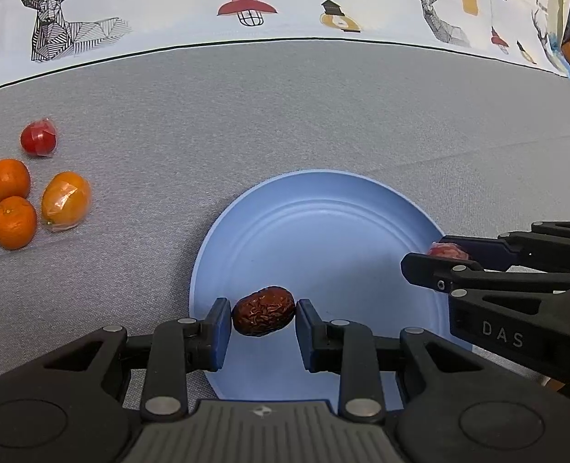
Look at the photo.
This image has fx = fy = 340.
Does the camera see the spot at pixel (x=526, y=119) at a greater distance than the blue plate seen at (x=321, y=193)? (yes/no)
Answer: yes
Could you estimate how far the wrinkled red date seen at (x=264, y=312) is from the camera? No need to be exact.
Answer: The distance between the camera and the wrinkled red date seen at (x=264, y=312) comes out to 6 in.
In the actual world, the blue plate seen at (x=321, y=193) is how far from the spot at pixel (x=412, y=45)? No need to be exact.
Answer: A straight line from the blue plate seen at (x=321, y=193) to the spot at pixel (x=412, y=45) would be 15 in long.
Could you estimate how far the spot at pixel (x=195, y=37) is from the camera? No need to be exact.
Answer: From where the picture was taken, the spot at pixel (x=195, y=37) is about 13 in away.
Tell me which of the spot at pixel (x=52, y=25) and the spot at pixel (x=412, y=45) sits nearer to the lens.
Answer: In the comparison between the spot at pixel (x=52, y=25) and the spot at pixel (x=412, y=45), the closer to the camera is the spot at pixel (x=52, y=25).
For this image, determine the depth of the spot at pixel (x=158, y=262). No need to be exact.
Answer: The distance between the camera and the spot at pixel (x=158, y=262) comes out to 8 in.
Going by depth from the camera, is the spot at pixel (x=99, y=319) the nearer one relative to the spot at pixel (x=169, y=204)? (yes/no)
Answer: yes
